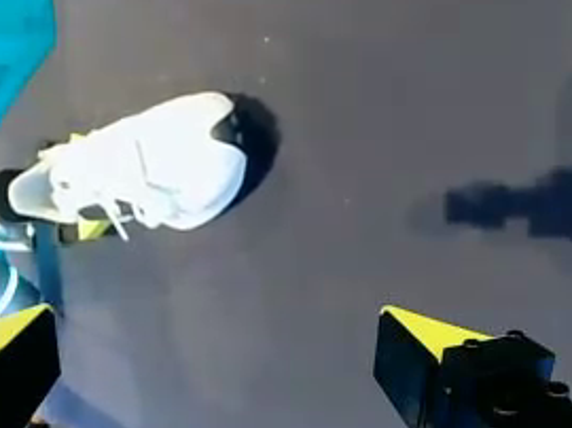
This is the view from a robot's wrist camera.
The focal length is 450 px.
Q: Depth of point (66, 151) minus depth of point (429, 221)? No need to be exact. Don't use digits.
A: Ten centimetres.
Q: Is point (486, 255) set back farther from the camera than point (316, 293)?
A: No.
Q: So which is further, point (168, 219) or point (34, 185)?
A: Point (34, 185).
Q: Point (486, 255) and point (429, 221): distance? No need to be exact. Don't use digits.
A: Four centimetres.
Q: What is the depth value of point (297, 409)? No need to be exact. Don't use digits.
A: Thirty-seven centimetres.
